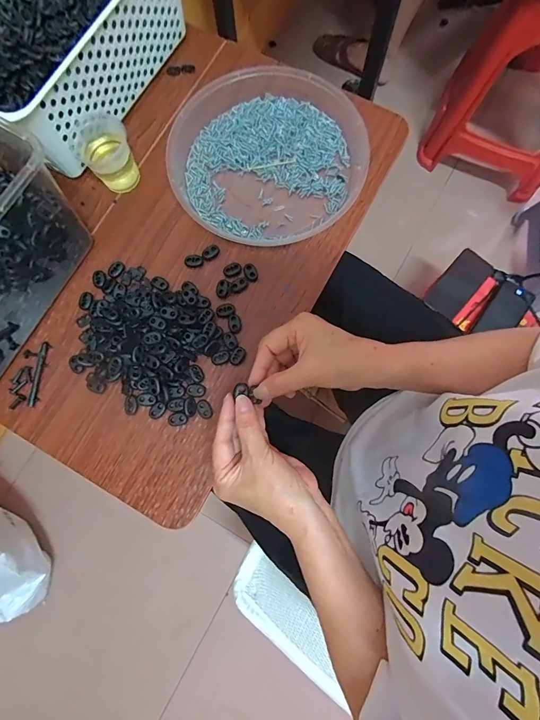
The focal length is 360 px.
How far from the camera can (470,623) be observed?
20.4cm

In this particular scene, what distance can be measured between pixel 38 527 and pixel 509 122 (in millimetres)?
1720

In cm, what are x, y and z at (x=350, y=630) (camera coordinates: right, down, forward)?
(6.6, 22.2, 29.7)

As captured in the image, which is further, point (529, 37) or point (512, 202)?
point (512, 202)

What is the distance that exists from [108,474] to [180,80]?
0.517 m

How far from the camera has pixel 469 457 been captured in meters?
0.266

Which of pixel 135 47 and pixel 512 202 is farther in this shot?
pixel 512 202

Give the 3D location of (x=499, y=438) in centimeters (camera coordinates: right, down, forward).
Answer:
(16.0, 5.5, 25.1)

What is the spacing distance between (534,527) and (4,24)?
72.2cm

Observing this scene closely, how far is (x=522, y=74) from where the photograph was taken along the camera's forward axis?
109.6cm

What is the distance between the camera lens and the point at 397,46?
99.8 cm

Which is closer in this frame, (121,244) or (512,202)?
(121,244)

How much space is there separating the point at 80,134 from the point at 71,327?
22.9 cm

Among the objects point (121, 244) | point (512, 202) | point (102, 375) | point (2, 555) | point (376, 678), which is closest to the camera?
point (376, 678)

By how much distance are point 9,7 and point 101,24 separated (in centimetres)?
16.2

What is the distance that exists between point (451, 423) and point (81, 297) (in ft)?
1.371

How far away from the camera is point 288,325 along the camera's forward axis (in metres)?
0.328

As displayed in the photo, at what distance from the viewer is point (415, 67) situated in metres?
1.081

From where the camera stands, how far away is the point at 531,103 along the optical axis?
1.098 meters

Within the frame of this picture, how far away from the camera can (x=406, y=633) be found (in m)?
0.250

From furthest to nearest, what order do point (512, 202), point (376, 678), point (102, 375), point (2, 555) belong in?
point (512, 202), point (2, 555), point (102, 375), point (376, 678)

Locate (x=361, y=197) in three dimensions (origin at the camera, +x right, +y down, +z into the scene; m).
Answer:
(0.113, -0.201, 0.446)

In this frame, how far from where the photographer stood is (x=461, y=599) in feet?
0.704
